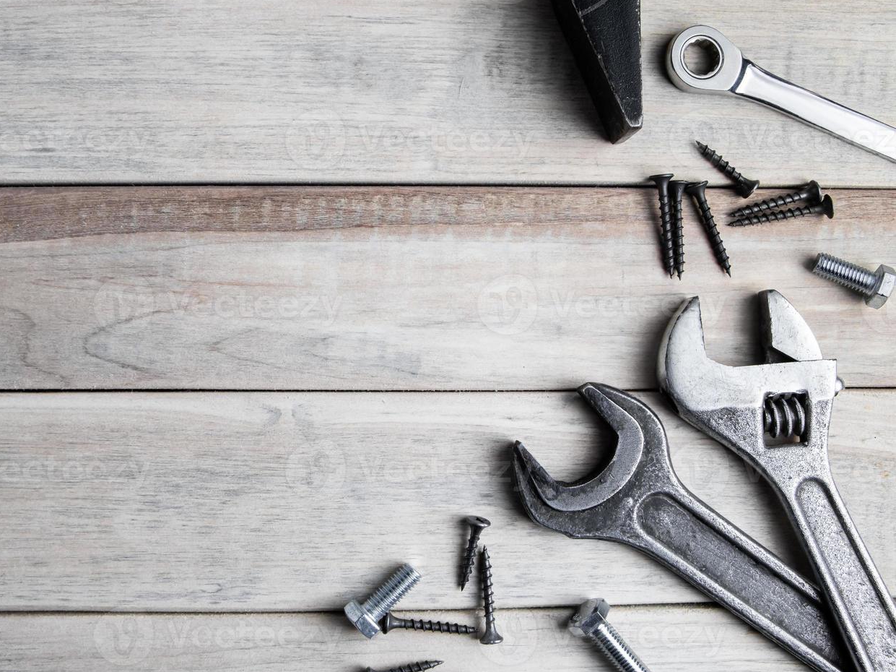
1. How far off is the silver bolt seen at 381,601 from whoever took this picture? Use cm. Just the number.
26.2
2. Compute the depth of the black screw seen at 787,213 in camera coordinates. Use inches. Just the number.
10.7
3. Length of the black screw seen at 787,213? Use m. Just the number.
0.035
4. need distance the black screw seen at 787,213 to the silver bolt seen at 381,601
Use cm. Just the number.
18.1
